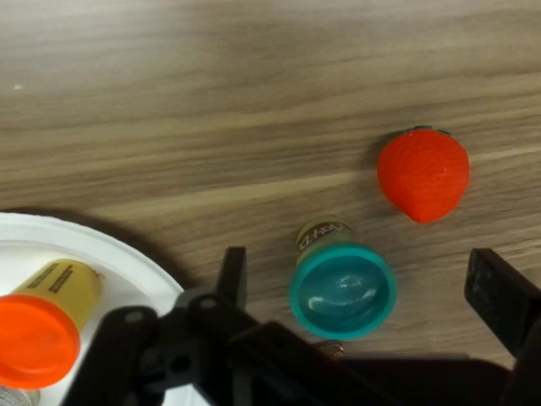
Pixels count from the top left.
To group a napkin with the red strawberry at <422, 158>, which side of the photo, right or left, should it be placed on?
right

After applying np.flipud to the image, which would appear lower, the red strawberry at <422, 158> or the teal-lidded cup?
the red strawberry

Compared with the left side of the image, does the right side show more or less of the red strawberry at <422, 158>?
more

